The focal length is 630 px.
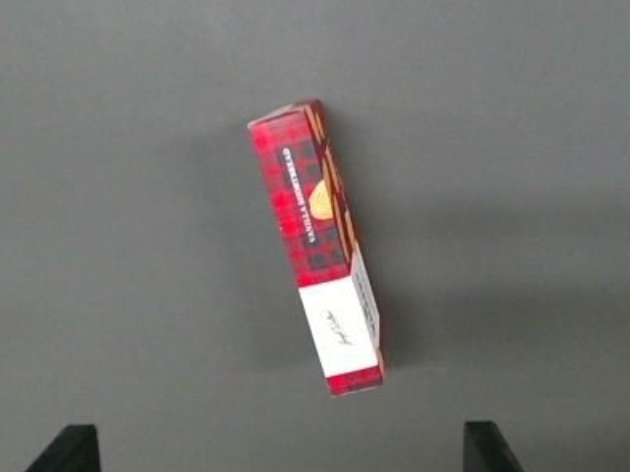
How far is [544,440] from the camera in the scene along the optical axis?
0.578 metres

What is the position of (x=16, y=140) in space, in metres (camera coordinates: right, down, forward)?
(-0.257, -0.083, 0.538)

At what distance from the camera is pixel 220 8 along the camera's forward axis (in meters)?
0.496

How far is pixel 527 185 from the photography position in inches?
20.28

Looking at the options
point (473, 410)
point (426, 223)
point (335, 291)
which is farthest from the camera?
point (473, 410)

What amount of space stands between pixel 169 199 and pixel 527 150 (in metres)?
0.305

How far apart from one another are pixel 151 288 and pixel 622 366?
0.428 metres

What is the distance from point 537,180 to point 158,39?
13.10 inches

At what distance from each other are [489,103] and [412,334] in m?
0.211

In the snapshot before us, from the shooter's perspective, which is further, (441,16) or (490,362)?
(490,362)

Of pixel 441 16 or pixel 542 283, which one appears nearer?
pixel 441 16

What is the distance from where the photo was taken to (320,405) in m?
0.586

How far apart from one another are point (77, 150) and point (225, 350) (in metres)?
0.221

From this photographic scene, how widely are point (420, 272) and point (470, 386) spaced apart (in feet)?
0.392

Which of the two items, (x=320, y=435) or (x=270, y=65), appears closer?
(x=270, y=65)

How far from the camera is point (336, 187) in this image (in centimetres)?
48.7

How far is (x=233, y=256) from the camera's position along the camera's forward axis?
0.552 metres

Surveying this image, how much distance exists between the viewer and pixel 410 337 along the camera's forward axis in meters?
0.560

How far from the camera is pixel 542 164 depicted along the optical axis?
510 millimetres

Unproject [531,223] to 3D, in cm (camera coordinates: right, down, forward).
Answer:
(18.3, -1.0, 52.4)

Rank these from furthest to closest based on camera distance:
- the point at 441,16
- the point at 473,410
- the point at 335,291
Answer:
the point at 473,410
the point at 441,16
the point at 335,291

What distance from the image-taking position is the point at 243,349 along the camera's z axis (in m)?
0.576

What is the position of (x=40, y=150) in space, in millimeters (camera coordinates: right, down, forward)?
(-237, -74, 539)
